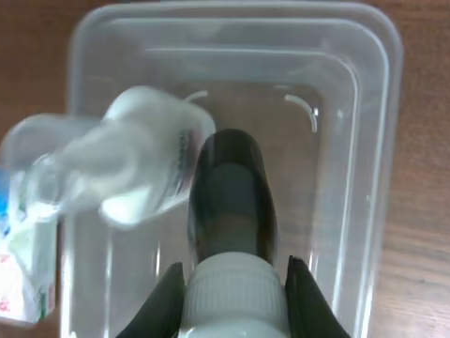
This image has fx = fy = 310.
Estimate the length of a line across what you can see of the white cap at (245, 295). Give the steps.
Physical size ~ 2.3 cm
Opposite edges: (186, 295), (284, 295)
Apparent size = 284 - 186 = 98 px
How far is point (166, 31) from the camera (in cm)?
13.3
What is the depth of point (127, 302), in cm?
24.9
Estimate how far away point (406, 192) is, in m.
0.20
